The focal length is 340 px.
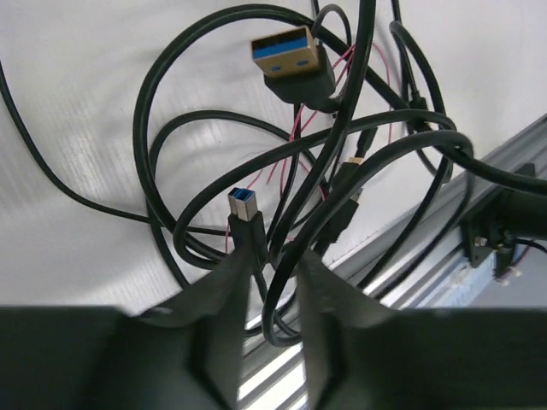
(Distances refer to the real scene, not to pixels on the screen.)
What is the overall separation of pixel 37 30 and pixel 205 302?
6.36 inches

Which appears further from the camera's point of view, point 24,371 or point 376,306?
point 376,306

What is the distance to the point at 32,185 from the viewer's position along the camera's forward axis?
164 mm

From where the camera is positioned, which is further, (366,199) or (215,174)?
(366,199)

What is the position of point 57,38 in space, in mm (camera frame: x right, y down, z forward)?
(-100, -85, 163)

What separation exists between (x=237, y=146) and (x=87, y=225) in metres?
0.10

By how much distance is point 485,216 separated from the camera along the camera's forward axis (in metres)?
0.39

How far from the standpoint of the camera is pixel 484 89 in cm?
37.6

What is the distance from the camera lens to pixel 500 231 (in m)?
0.41

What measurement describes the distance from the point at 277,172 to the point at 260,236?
10.8 cm

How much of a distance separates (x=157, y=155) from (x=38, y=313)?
0.17m

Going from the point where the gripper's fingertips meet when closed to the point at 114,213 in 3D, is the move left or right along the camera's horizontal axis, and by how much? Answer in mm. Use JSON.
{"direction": "left", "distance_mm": 79}

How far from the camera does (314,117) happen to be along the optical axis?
0.25 meters

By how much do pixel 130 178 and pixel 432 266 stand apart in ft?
1.05

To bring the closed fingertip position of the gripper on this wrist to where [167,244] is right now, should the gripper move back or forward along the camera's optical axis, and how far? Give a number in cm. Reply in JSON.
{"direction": "forward", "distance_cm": 5.3}

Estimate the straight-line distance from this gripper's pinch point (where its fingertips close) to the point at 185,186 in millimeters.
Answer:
79

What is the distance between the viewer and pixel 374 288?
310 mm

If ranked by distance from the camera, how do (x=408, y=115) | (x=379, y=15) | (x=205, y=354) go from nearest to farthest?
(x=205, y=354)
(x=408, y=115)
(x=379, y=15)

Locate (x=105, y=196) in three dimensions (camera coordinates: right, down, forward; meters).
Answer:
(-0.086, -0.009, 0.182)

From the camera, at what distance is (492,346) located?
3.1cm

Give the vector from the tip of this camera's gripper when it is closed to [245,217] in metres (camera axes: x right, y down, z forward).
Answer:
(-0.006, -0.015, -0.019)

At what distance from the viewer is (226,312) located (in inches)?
3.30

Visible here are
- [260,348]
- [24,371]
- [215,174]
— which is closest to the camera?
[24,371]

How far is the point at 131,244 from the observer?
19.2cm

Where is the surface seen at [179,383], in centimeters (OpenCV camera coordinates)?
(-1.4, 2.9, 5.6)

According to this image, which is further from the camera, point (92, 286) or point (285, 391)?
point (285, 391)
